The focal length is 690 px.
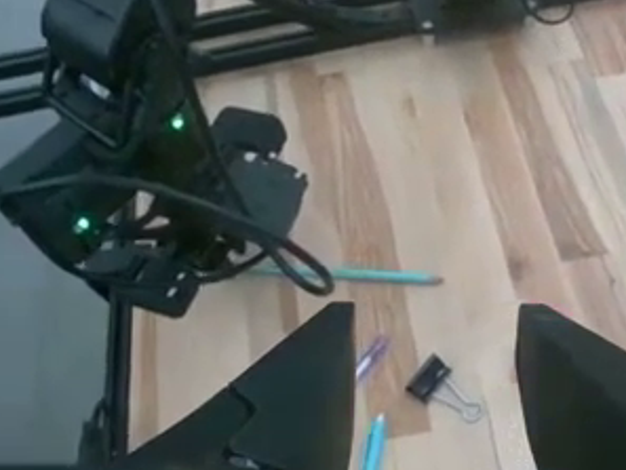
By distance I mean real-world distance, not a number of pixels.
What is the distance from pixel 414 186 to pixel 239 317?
0.19 meters

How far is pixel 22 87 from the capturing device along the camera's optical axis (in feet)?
2.47

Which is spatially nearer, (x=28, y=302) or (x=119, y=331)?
(x=119, y=331)

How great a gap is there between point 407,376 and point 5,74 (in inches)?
21.62

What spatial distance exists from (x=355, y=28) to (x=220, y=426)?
676mm

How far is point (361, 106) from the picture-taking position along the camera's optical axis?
2.205ft

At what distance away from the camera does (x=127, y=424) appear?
554 millimetres

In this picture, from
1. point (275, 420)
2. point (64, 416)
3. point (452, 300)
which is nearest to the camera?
point (275, 420)

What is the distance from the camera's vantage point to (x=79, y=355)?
5.182ft

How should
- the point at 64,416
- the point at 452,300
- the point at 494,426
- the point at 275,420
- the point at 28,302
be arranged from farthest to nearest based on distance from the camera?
1. the point at 28,302
2. the point at 64,416
3. the point at 452,300
4. the point at 494,426
5. the point at 275,420

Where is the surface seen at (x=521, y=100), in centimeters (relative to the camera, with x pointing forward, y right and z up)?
(64.0, 20.2, 13.0)

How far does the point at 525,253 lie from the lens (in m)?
0.56

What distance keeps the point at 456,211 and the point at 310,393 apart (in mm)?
536

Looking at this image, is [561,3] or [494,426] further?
[561,3]

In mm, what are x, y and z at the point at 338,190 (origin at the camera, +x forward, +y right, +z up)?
(628, 25, 41)

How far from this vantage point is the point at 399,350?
0.54 metres

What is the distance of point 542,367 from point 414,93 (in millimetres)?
603

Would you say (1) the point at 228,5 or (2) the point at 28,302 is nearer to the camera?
(1) the point at 228,5

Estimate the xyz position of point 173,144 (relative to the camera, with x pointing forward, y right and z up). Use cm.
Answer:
(42.4, -8.4, 5.6)

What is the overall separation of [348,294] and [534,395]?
480 mm

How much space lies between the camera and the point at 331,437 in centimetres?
8.1

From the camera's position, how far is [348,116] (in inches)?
26.33

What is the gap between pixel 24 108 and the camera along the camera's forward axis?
2.456 feet
